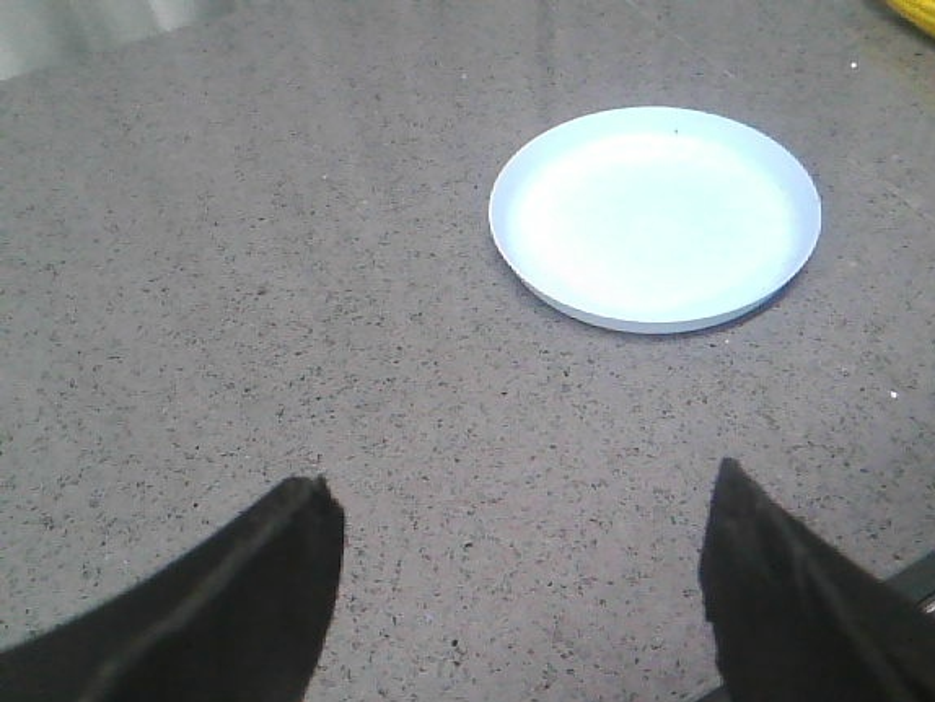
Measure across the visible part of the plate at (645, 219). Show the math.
True size ~ 18.0 cm
Edge pixels: (491, 220), (820, 220)
Size in the image = 820 - 491 = 329 px
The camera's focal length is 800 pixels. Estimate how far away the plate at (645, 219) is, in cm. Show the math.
Depth = focal length * true size / size in the image = 800 * 18.0 / 329 = 43.8 cm
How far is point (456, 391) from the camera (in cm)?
39.7
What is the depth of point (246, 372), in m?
0.415
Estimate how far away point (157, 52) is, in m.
0.631
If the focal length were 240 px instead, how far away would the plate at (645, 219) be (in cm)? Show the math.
Depth = focal length * true size / size in the image = 240 * 18.0 / 329 = 13.1 cm
